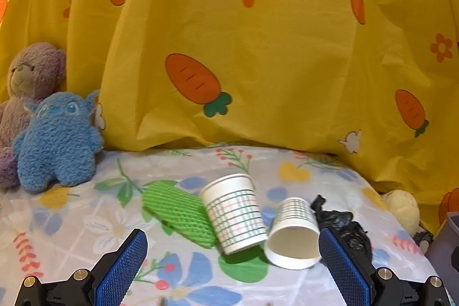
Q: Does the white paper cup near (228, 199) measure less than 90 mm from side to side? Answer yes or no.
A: Yes
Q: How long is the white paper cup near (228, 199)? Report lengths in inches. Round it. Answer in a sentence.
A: End to end, the white paper cup near (228, 199) spans about 3 in.
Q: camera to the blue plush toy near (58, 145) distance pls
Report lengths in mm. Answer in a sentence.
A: Relative to the camera, the blue plush toy near (58, 145) sits at a depth of 270 mm.
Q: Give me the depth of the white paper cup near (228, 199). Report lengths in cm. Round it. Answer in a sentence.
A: From the viewpoint of this photo, the white paper cup near (228, 199) is 22 cm away.
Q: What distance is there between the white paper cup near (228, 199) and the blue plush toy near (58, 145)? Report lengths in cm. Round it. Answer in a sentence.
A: Going straight from the white paper cup near (228, 199) to the blue plush toy near (58, 145) covers 31 cm.
